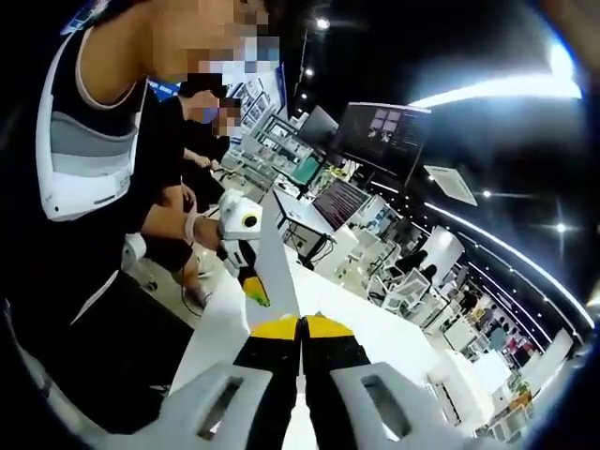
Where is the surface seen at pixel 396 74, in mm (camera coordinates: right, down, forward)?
(1287, -2072, 1819)

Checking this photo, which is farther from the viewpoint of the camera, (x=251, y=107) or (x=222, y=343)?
(x=251, y=107)

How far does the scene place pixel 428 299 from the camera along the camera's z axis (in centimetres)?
275.7

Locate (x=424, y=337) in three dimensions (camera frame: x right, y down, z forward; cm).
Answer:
(73.6, 65.6, 87.0)

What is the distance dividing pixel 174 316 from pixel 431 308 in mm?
3886

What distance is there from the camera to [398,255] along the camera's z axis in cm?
354.0

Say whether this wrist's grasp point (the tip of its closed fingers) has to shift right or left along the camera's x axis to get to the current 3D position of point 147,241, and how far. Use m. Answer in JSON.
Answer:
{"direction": "left", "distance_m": 0.472}

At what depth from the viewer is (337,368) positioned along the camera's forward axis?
0.204 ft

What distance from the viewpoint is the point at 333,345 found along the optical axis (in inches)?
3.12

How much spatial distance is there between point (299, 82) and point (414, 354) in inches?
204.54

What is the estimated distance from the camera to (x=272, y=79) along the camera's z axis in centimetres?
284.2

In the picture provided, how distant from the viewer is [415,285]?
1.85 m

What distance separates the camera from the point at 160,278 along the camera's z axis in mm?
1066

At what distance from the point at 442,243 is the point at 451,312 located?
2666 mm

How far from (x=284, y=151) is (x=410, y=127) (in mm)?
4683

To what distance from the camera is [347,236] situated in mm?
2196

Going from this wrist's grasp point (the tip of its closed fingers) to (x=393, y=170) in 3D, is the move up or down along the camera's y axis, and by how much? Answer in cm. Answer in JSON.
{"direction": "up", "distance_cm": 29.7}

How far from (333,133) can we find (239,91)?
1.62 metres

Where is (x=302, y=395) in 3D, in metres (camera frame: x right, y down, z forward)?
(0.003, 0.320, 0.277)

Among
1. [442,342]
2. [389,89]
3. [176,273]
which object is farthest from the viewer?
[442,342]

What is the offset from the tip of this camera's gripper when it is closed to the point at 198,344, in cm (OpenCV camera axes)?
(-18.8, 14.6, 13.6)

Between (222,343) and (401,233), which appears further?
(401,233)

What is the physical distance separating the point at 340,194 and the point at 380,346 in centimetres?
74.0

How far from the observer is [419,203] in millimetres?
4934

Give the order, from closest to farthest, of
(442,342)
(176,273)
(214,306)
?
(214,306) → (176,273) → (442,342)

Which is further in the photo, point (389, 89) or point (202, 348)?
point (389, 89)

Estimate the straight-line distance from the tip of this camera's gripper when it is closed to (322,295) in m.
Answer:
0.59
